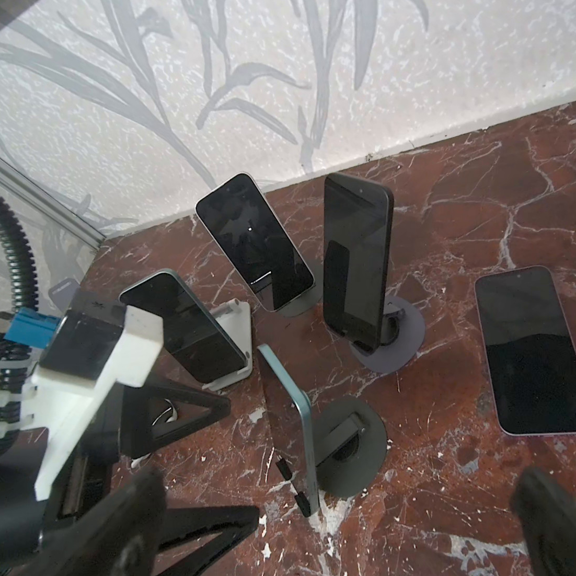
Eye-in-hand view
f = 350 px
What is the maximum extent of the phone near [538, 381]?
close to 14.3 cm
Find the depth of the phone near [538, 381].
Somewhere near 30.1 cm.
